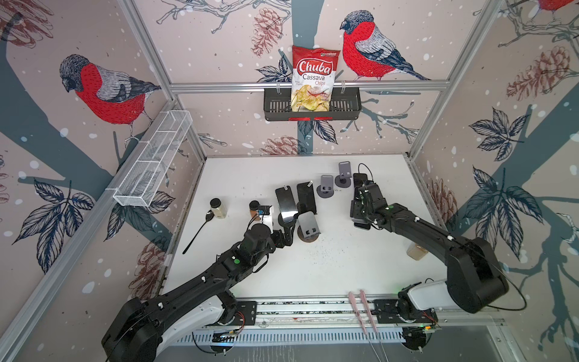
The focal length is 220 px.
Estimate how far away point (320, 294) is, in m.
0.789
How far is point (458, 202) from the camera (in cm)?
92.9
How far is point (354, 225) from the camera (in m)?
0.959
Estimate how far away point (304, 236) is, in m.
0.874
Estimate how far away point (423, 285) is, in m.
0.611
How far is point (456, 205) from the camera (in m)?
0.933
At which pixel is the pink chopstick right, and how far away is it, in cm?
(362, 295), 79.5 cm
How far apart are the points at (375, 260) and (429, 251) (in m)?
0.380
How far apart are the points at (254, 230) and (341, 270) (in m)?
0.429
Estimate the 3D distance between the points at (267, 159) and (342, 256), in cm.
66.7
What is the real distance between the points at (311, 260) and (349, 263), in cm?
15.0
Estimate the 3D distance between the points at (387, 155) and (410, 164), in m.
0.144
